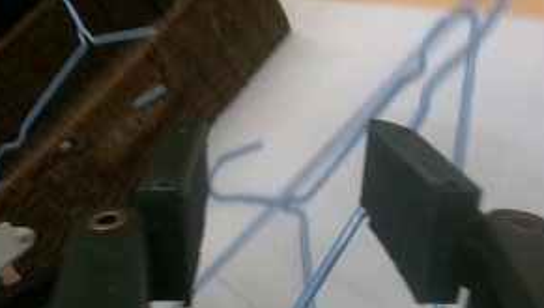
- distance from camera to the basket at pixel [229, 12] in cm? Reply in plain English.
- 36.2cm.
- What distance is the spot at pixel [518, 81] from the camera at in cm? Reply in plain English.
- About 29.2cm from the camera.
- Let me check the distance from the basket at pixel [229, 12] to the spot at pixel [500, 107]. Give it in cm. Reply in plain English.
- They're about 23.1cm apart.
